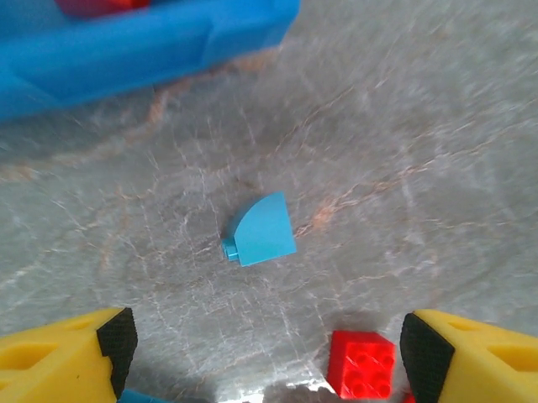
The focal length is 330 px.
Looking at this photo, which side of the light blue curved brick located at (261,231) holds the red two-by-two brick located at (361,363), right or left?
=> Right
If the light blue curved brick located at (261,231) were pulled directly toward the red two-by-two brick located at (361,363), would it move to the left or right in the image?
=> Right
